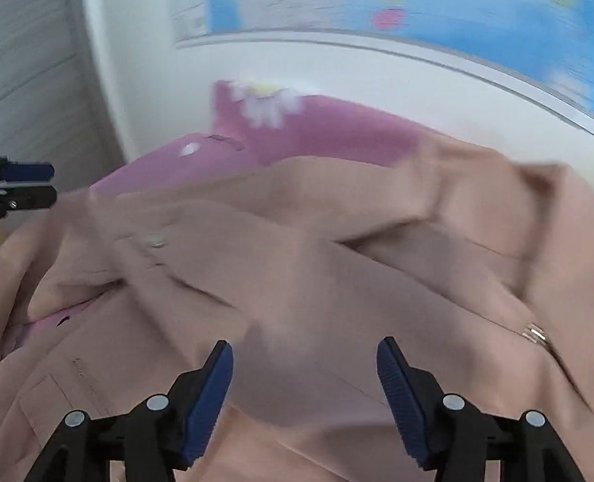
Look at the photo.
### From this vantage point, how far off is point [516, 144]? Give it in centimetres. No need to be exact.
21 cm from the camera.

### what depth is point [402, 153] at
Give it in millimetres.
It's about 294 mm away.

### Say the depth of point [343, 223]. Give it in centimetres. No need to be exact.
It's about 22 cm away.

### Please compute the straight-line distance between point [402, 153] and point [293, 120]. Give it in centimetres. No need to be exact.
16 cm

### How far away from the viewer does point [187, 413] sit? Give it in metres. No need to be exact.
I'd say 0.07 m.

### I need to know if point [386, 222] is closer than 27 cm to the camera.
yes

